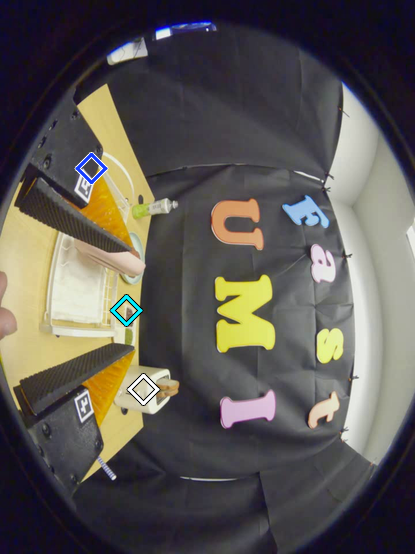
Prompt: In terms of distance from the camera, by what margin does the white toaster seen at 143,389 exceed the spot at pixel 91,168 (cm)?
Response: 36.1 cm.

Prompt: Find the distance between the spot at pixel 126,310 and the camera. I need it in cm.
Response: 59.3 cm.

